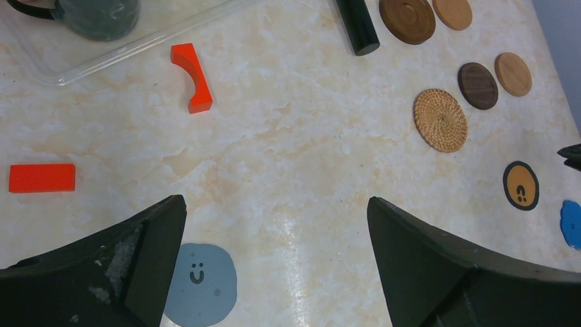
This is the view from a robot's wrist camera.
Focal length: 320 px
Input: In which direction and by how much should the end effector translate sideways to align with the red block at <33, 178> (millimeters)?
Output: left by 225
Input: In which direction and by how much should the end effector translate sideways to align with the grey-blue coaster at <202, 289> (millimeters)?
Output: left by 74
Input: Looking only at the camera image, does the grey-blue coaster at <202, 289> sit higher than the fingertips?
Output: no
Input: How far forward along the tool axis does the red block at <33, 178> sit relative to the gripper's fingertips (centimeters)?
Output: 9.7
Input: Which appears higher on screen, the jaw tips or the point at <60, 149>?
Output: the point at <60, 149>
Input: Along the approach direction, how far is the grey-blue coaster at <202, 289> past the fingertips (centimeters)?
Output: 3.2
